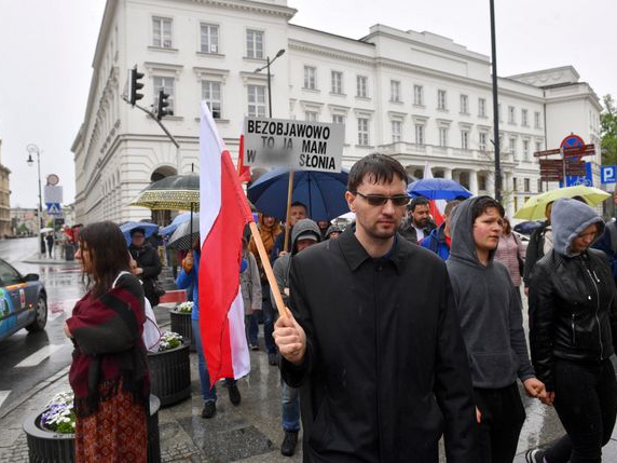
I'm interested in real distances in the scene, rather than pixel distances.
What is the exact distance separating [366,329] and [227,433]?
3030 millimetres

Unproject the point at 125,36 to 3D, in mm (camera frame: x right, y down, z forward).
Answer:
(-10698, -11426, 30045)

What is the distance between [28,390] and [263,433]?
368cm

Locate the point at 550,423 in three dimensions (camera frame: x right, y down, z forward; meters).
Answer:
(2.15, 1.70, 4.51)

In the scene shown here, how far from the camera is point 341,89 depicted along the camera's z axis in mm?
41251

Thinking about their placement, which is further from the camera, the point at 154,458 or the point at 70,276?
the point at 70,276

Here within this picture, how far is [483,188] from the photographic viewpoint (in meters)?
53.6

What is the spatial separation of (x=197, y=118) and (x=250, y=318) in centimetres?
2562

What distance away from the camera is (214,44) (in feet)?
107

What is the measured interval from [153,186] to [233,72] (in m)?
25.7

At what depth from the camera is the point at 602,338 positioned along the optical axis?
298 centimetres

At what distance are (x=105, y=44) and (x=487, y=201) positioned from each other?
42.1 m

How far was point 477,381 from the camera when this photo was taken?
9.30 feet

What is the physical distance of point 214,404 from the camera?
500 centimetres

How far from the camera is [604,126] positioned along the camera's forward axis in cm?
6601

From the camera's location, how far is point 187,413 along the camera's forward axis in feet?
16.6

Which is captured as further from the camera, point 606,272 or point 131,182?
point 131,182

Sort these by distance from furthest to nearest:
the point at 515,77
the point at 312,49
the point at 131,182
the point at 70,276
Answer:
the point at 515,77 > the point at 312,49 > the point at 131,182 > the point at 70,276

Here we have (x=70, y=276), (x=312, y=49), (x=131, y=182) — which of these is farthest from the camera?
(x=312, y=49)

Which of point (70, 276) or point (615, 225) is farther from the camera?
point (70, 276)

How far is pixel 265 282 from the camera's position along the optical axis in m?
7.55

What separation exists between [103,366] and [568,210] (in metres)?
2.96

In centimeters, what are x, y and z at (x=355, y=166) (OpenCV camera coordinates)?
(20, -28, 222)
